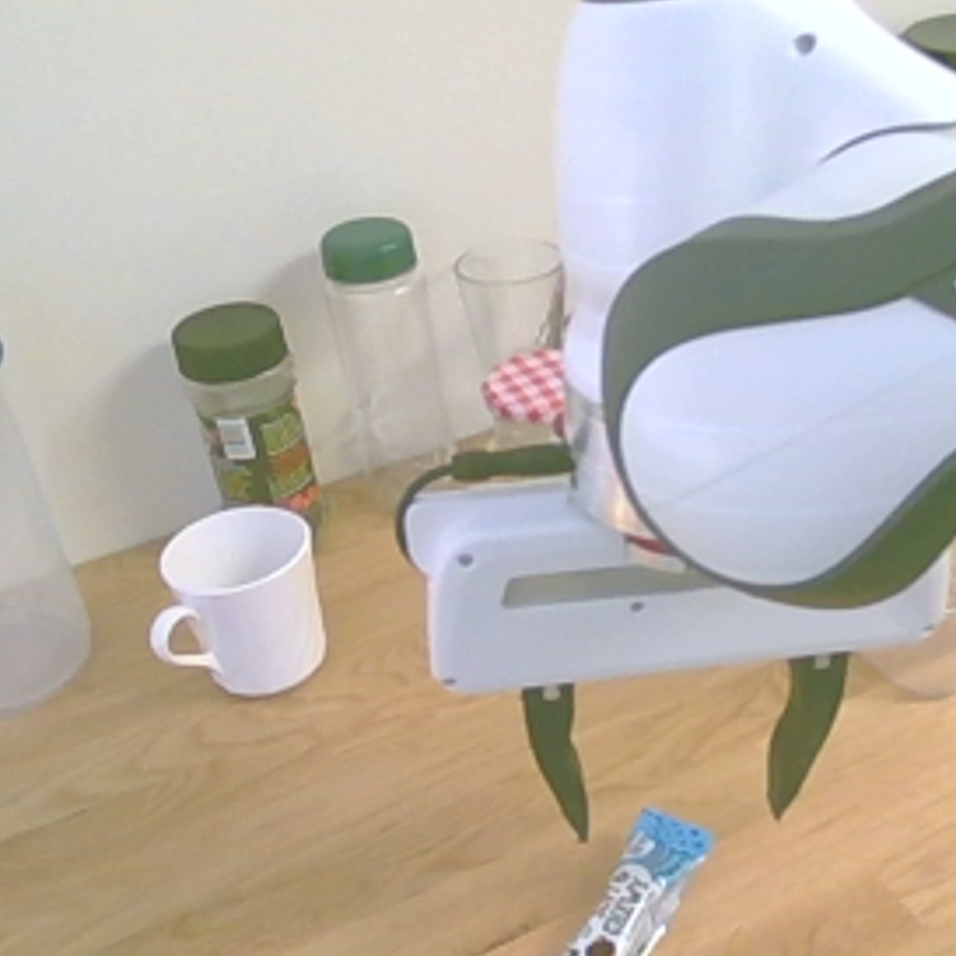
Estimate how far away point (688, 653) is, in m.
0.524
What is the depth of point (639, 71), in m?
0.379
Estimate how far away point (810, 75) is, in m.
0.375
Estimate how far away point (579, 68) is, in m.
0.393
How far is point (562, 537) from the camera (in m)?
0.485
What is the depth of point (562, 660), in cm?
51.7
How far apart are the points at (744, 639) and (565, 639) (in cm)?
6.9
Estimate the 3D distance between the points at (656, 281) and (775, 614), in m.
0.218
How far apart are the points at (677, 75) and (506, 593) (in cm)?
19.8
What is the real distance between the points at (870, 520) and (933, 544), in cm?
1.7
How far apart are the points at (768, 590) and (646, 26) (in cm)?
16.2
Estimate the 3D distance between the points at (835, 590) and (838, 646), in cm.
21.0
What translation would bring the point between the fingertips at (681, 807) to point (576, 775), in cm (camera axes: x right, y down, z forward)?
-4.4, -1.9, -3.6
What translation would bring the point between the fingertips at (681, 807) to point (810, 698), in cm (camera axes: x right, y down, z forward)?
5.2, -5.1, -4.3
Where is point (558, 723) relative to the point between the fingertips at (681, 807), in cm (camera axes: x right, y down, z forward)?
-5.0, -4.2, -5.4
